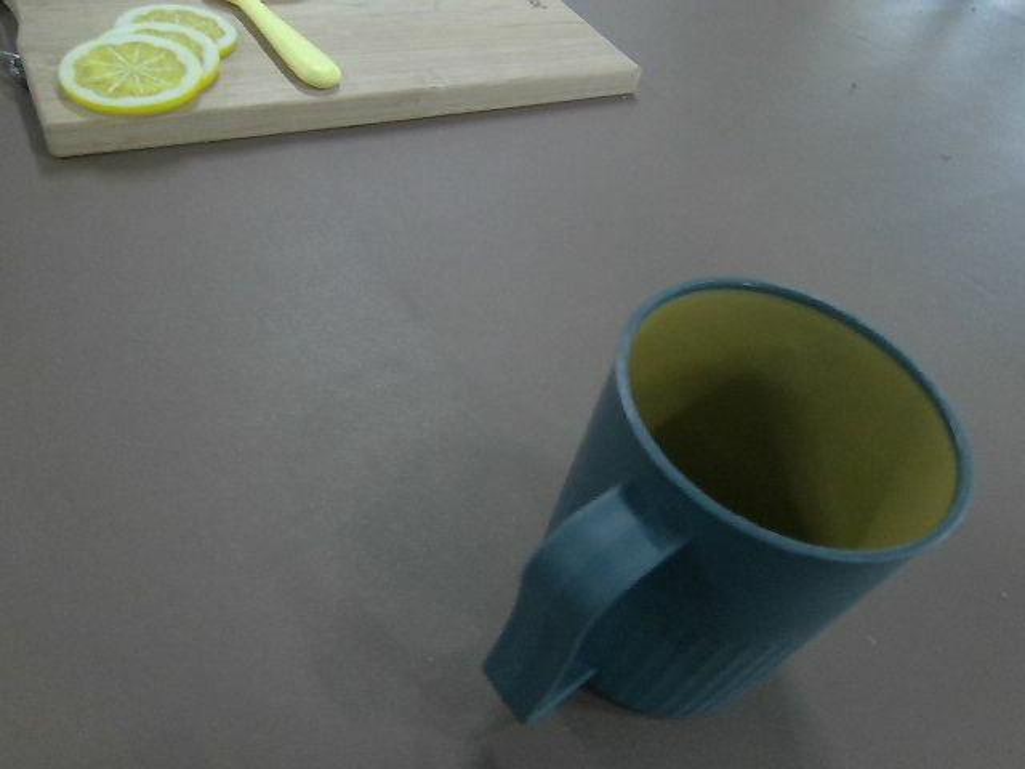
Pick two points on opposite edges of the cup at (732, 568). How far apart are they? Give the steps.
Real span ≈ 11.8 cm
Edges: (670, 715), (841, 311)
Apparent span = √((841 - 670)² + (715 - 311)²) = 439 px
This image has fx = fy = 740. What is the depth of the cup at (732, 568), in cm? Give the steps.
Distance from the camera = focal length × real span / apparent span = 740 × 11.8 / 439 = 19.9 cm
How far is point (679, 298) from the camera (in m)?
0.185
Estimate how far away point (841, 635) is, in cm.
24.0
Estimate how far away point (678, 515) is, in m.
0.147
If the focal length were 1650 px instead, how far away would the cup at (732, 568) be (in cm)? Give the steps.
Distance from the camera = focal length × real span / apparent span = 1650 × 11.8 / 439 = 44.4 cm
